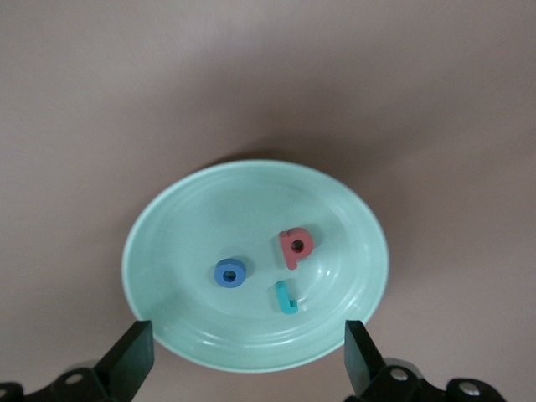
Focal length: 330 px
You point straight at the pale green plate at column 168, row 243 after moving 68 mm to the left and 25 mm up.
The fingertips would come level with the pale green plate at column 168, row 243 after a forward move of 87 mm.
